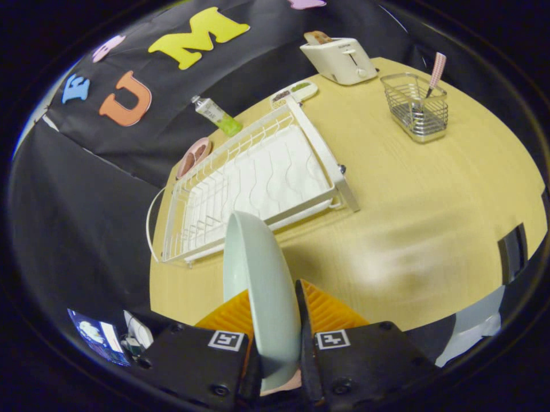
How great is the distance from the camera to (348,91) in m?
0.37

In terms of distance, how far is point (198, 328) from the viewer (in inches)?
2.58

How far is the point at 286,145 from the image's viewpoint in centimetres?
37.3

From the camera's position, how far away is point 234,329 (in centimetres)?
7.4

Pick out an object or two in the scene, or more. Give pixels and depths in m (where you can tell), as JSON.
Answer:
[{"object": "wooden table", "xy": [427, 189], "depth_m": 0.179}, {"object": "white toaster", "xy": [338, 57]}, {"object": "white dish rack", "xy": [255, 183], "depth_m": 0.368}, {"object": "spoon", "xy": [435, 71]}, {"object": "pink dish", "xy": [193, 157], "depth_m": 0.689}, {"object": "pale green plate", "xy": [255, 263], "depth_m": 0.100}]

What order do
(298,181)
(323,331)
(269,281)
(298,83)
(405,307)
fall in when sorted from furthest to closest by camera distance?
(298,83), (298,181), (405,307), (269,281), (323,331)

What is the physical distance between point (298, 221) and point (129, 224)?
0.94 meters

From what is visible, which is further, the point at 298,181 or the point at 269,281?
the point at 298,181

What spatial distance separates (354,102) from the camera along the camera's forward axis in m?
0.34

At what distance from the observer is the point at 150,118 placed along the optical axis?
0.62 meters

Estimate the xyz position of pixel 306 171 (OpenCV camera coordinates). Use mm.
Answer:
(54, -67, 309)

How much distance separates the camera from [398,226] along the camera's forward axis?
186mm

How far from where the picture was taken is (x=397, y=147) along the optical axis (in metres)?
0.23

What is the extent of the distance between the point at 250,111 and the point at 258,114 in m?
0.09

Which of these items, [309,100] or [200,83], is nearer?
[309,100]

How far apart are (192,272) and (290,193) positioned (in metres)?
0.31

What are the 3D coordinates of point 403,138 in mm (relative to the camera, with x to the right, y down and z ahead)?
(212, -133, 232)

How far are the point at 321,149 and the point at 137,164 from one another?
1.07m
